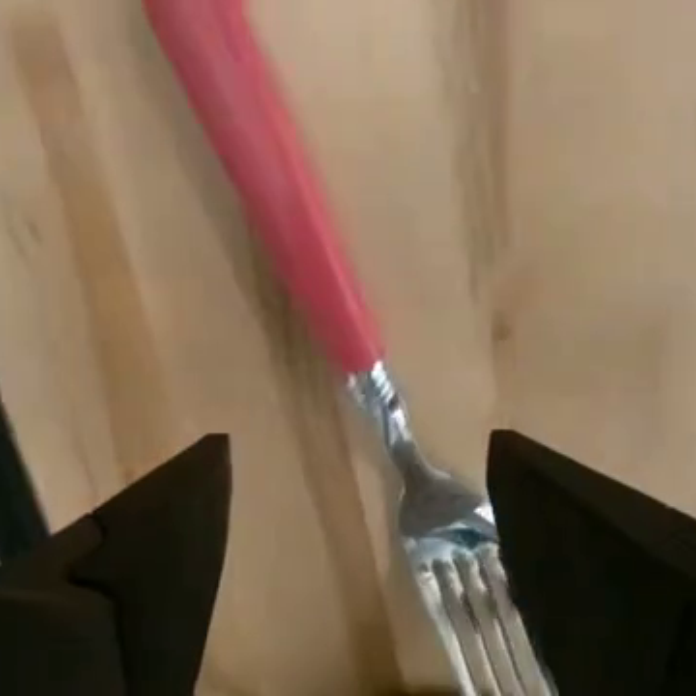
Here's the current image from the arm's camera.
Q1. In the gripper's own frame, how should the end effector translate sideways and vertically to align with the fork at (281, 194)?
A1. left 1.6 cm, up 4.0 cm

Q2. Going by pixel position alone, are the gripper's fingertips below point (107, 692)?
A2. no

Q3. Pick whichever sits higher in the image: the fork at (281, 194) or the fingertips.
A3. the fork at (281, 194)

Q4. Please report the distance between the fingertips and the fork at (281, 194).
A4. 5.6 cm

